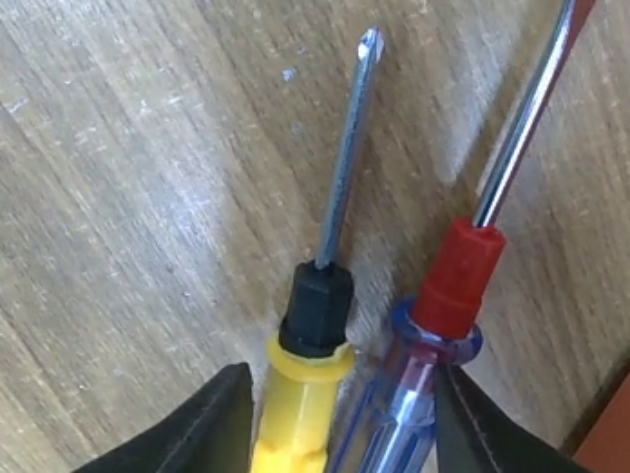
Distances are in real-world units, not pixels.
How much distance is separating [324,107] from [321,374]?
0.180 feet

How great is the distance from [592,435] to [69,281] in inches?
4.97

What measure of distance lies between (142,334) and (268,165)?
0.051 m

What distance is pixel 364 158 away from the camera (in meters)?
0.147

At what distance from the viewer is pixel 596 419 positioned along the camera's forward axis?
0.559 ft

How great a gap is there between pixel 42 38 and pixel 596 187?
11.4 centimetres

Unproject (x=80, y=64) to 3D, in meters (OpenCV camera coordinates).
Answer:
(-0.045, -0.033, 0.142)

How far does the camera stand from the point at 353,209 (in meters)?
0.151

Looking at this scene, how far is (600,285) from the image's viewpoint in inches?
6.14

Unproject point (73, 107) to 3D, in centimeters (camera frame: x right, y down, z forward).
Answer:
(-4.7, -2.5, 14.6)

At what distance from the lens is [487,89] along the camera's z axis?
0.459ft

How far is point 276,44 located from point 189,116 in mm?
23

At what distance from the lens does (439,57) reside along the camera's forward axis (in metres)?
0.138

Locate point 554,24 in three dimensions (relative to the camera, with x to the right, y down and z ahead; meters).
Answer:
(0.046, -0.040, 0.134)

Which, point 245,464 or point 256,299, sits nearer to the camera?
point 245,464

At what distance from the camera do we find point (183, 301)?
0.163 metres

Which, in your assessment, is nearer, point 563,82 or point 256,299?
point 563,82

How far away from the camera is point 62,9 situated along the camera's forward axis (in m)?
0.138

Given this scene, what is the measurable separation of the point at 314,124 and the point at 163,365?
6.9 cm

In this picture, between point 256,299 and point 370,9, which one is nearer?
point 370,9

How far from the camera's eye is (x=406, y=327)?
14.8 centimetres
